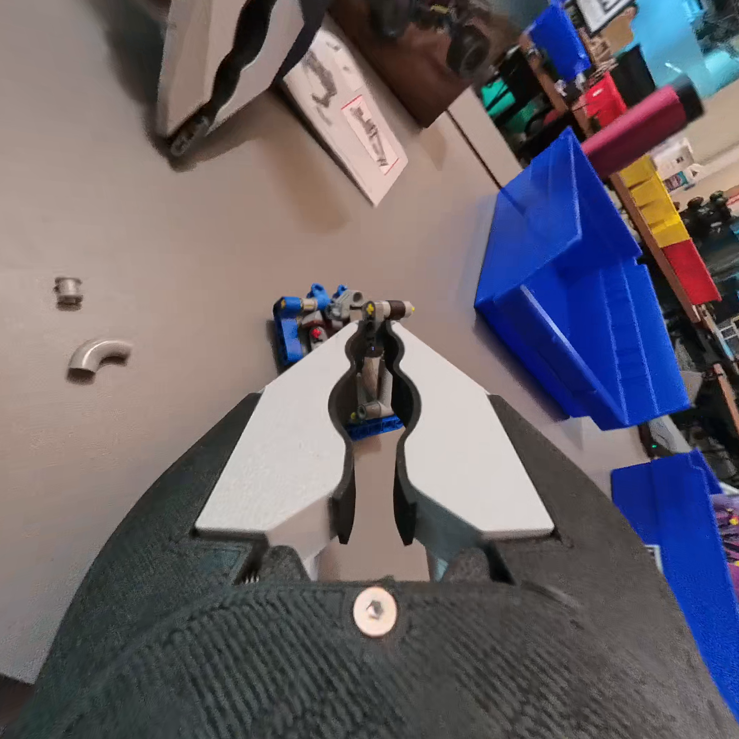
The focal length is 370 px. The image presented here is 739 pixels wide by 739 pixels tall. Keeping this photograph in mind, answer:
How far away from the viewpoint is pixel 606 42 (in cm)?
365.2

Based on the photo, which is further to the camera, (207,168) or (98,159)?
(207,168)

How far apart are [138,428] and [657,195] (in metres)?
2.033

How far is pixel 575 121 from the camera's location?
147.5cm

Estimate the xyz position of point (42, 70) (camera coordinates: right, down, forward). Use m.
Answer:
(-0.136, -0.125, 0.149)

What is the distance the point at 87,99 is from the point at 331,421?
0.620 ft

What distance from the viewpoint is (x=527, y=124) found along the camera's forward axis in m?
1.734

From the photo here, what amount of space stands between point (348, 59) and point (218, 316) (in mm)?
273

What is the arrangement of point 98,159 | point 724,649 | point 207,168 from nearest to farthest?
point 98,159
point 207,168
point 724,649

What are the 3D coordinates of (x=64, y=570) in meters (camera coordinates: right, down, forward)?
(-0.091, 0.059, 0.112)

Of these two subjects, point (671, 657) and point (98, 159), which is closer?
point (671, 657)

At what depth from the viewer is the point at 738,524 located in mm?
402

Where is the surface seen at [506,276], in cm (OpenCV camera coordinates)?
(12.1, -8.3, 31.9)

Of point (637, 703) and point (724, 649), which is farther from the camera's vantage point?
point (724, 649)

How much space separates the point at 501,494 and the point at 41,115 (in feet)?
0.702

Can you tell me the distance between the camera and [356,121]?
0.960ft

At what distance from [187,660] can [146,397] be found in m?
0.115

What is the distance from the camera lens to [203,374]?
15.6cm

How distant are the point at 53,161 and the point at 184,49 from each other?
2.82 inches

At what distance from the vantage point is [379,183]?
0.966ft

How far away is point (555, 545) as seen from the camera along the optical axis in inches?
2.46

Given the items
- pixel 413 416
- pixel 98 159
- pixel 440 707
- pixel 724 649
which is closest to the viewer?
pixel 440 707

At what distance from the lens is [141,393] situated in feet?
0.457
